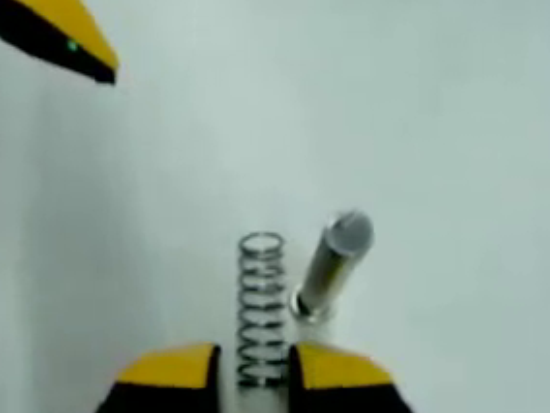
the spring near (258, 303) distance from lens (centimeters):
13.0
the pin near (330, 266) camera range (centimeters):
9.1
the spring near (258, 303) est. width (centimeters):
1.7
